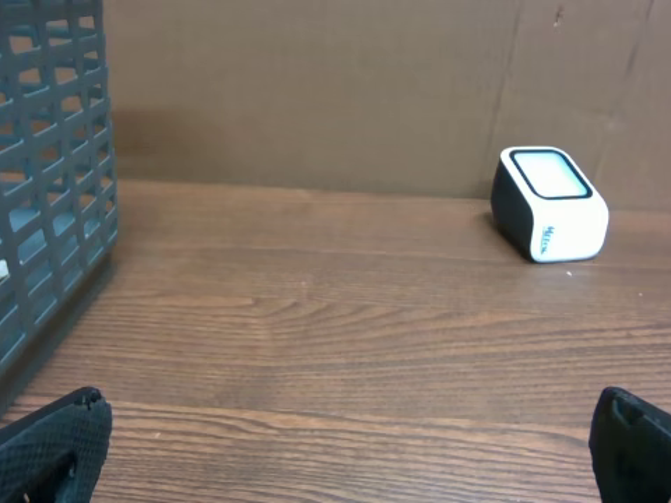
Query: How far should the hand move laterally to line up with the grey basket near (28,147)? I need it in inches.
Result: left: 7.3
